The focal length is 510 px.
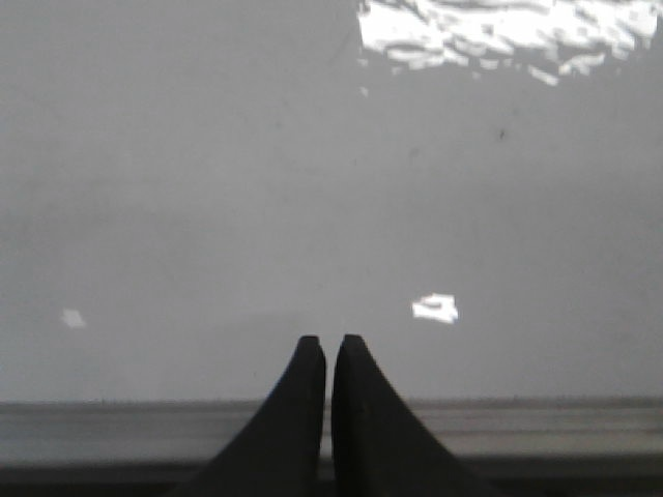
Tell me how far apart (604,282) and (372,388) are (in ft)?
0.401

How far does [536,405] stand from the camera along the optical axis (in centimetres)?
17.2

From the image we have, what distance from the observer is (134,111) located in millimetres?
179

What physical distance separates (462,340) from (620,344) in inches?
2.08

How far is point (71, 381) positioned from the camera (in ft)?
0.556

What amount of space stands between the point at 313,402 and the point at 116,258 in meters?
0.115

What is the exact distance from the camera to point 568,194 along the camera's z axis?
0.178 m

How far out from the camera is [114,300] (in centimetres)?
17.2

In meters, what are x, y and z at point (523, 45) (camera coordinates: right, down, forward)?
(0.068, -0.065, 0.184)

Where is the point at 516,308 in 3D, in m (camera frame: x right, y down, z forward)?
(0.063, 0.027, 0.174)

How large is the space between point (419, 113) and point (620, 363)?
109 mm

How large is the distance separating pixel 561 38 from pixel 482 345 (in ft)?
0.368

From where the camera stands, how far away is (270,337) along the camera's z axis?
17.2cm

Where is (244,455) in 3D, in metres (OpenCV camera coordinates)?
(-0.012, 0.030, 0.069)

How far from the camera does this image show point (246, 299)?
173mm

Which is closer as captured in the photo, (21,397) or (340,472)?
(340,472)

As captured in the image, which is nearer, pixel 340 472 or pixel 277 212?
pixel 340 472

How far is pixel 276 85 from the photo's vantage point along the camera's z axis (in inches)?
7.13

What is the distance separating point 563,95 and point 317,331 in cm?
11.9

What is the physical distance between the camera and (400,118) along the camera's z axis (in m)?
0.180
